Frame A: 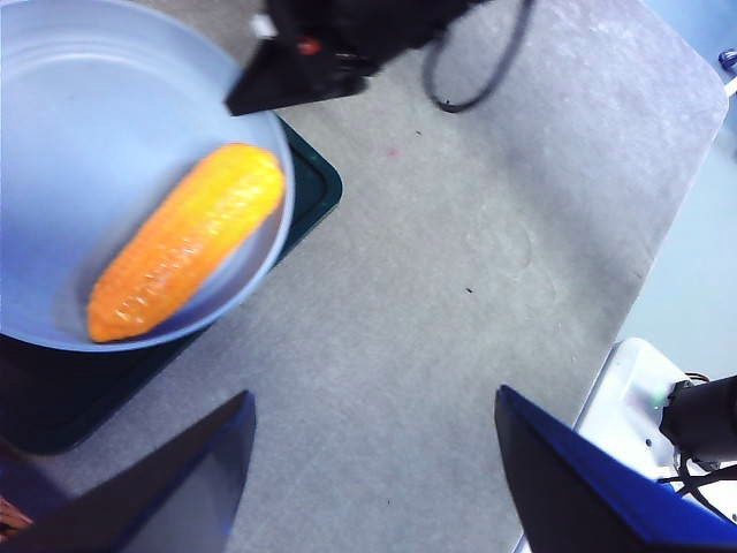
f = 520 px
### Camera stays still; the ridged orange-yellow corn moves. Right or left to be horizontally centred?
right

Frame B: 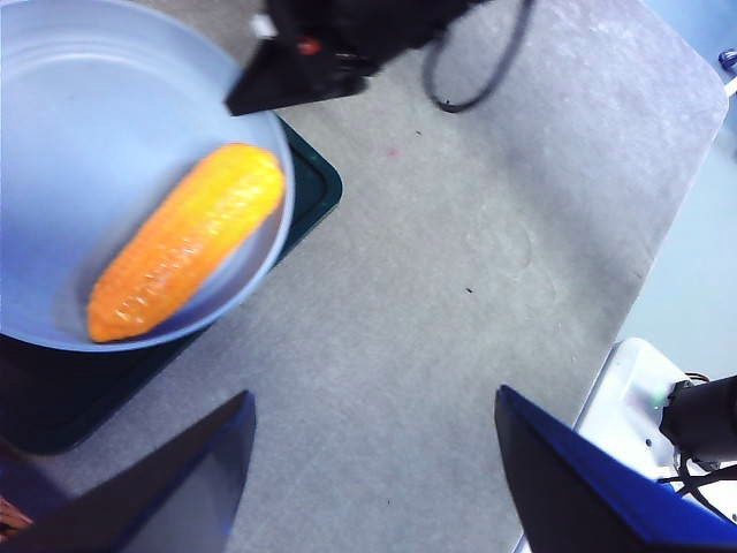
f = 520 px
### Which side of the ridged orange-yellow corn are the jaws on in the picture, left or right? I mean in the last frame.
right

